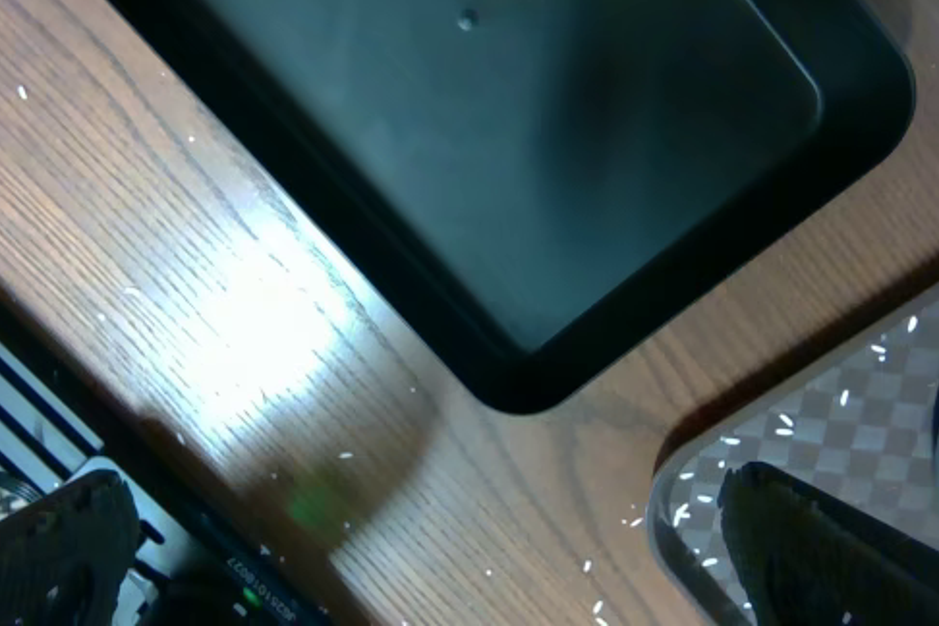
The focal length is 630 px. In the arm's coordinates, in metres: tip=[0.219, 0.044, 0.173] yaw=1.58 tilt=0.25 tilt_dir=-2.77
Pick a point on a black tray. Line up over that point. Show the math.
Black tray: at (553, 113)
Going straight down, the gripper lands at: (460, 265)
Gap right in the picture ≈ 0.037 m
Gap up in the picture ≈ 0.065 m
Picture right, in the arm's axes = (cos(yaw), sin(yaw)) = (cos(1.58), sin(1.58)) = (-0.009, 1.000)
Picture up, in the arm's axes = (-sin(yaw), cos(yaw)) = (-1.000, -0.009)
Move = gap right × picture right + gap up × picture up = 0.037 × (-0.009, 1.000) + 0.065 × (-1.000, -0.009) = (-0.065, 0.036) m
Goal = tip + move = (0.219, 0.044) + (-0.065, 0.036) = (0.154, 0.080) m
Length of the move = √((-0.065)² + 0.036²) = 0.074 m
Lined up before the move (within 0.02 m)? 0.074 ≥ 0.02, so no
